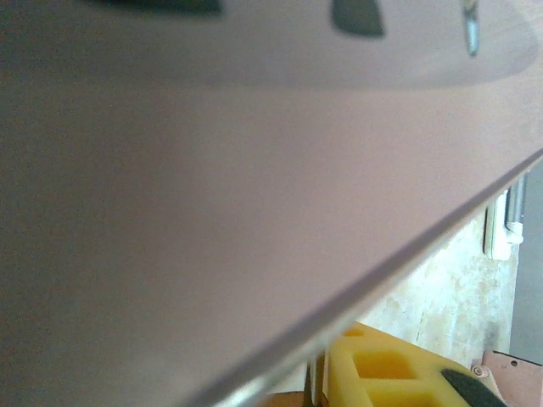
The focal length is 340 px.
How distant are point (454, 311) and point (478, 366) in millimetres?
100

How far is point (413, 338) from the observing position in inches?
9.21

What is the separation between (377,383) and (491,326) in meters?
0.42

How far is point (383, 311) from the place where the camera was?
0.659 feet

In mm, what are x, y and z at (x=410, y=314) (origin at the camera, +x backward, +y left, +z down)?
(-228, -99, 74)

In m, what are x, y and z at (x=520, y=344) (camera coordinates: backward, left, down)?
(-0.499, -0.385, 0.209)

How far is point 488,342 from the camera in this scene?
378mm

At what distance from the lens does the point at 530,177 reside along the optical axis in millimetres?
527

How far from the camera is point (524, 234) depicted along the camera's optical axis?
52.0cm

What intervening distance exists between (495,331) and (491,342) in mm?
16

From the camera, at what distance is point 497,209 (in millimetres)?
332

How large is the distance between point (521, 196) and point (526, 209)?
235 millimetres

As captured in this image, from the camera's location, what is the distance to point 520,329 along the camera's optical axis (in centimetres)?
50.3

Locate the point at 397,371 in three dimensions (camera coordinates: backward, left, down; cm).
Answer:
(-6.2, -2.5, 3.1)

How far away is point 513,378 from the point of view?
1.096 ft

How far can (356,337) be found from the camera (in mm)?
74

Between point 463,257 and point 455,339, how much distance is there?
7.4 centimetres
